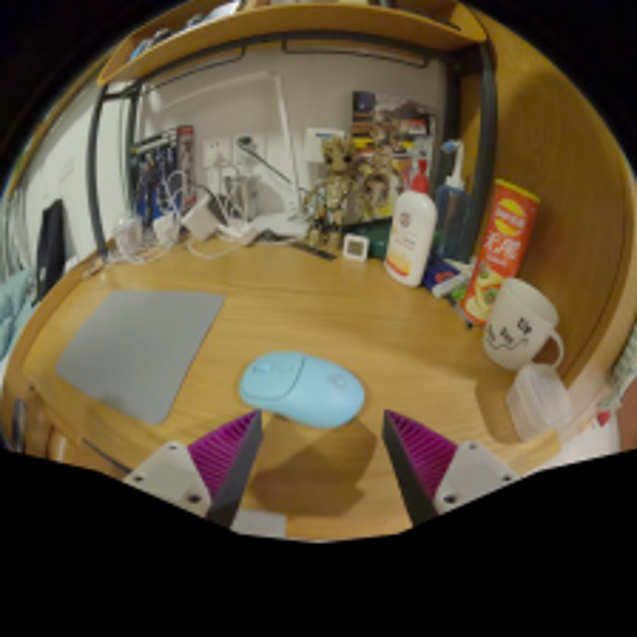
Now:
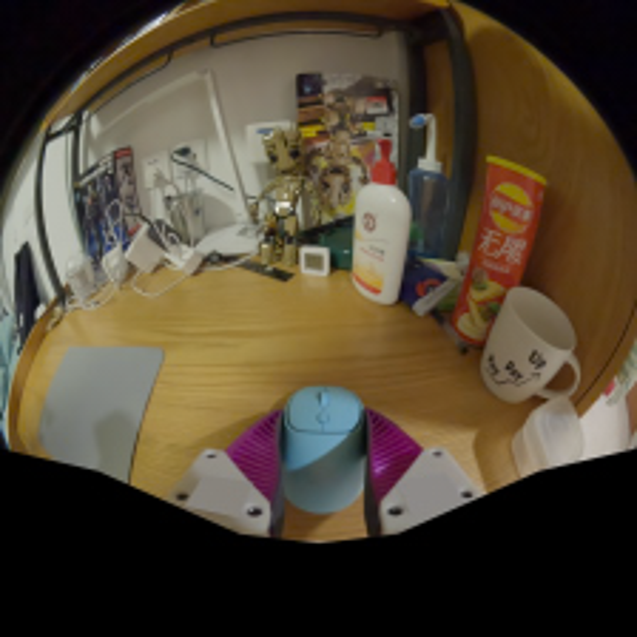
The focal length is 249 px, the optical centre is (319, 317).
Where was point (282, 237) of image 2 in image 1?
[329, 226]
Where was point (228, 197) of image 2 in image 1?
[282, 188]
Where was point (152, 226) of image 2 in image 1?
[214, 198]
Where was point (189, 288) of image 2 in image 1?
[243, 255]
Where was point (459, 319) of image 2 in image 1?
[467, 302]
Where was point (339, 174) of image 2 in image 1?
[380, 182]
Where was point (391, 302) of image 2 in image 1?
[415, 285]
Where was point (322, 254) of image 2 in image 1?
[363, 243]
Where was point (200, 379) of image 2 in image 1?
[259, 318]
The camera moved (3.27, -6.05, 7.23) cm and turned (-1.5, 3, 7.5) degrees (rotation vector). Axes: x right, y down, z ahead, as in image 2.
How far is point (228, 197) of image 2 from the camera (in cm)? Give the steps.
Same point in image 1: (282, 188)
Lens distortion: too large to triangulate
Estimated depth ≈ 48.7 cm
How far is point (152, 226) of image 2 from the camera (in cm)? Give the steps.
Same point in image 1: (214, 198)
Lens distortion: too large to triangulate
Estimated depth ≈ 36.3 cm
